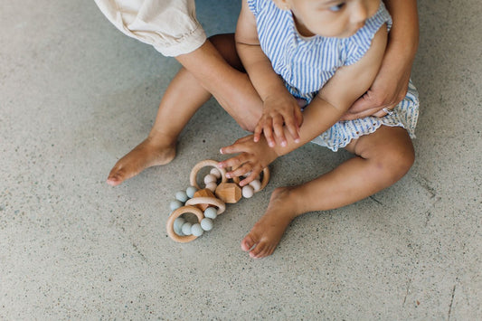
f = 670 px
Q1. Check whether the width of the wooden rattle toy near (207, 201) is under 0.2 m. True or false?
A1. True.

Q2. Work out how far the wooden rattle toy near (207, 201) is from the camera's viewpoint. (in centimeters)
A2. 99.6 cm.

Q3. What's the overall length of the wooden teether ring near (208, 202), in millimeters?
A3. It's 58 mm long.

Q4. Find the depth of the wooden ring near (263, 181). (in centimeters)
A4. Roughly 103.9 cm.

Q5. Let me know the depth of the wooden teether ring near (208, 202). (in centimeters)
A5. Around 99.6 cm.

